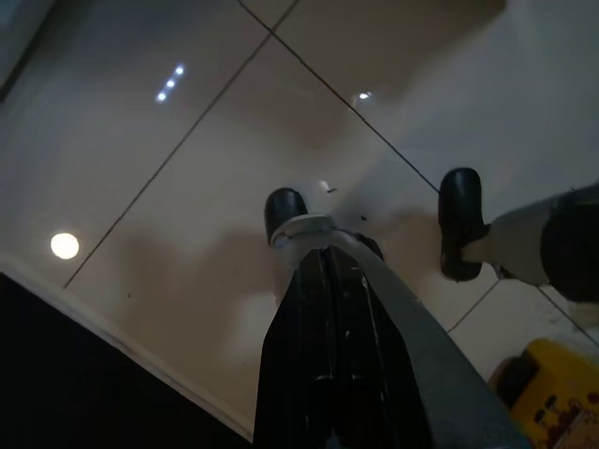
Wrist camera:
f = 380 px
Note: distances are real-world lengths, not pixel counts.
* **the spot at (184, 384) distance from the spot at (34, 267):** 30 cm
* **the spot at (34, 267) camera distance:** 59 cm
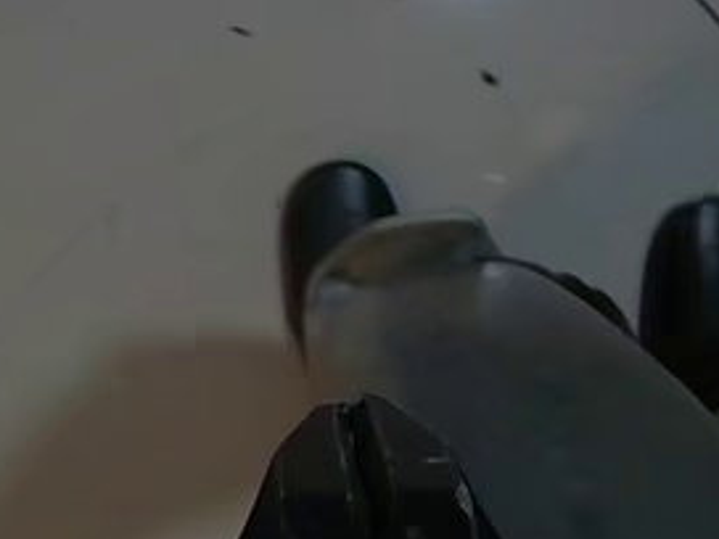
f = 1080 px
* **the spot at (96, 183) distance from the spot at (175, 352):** 11 cm
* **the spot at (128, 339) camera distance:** 61 cm
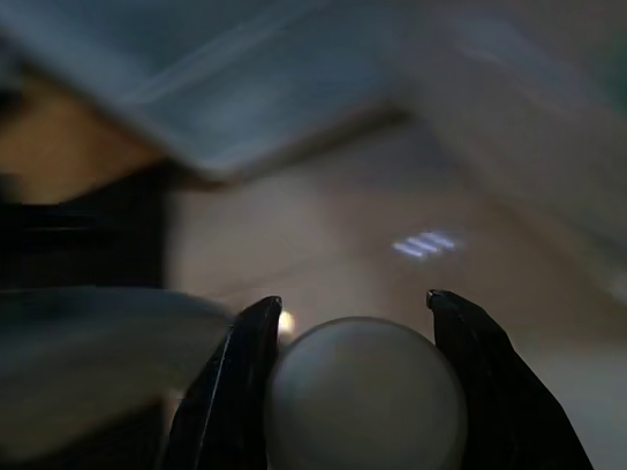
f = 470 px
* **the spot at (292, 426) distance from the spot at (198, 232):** 81 cm
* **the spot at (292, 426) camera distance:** 8 cm
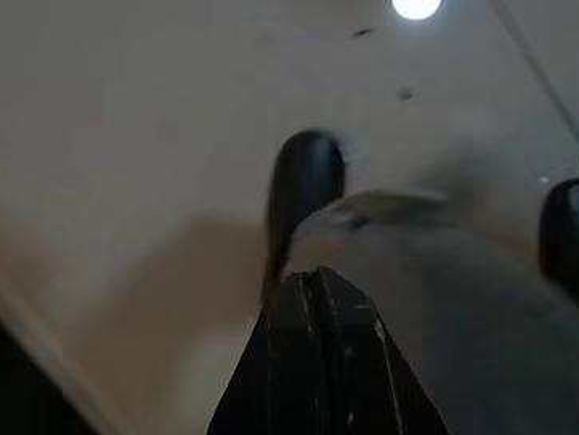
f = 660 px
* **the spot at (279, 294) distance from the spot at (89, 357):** 58 cm
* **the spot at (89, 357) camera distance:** 63 cm
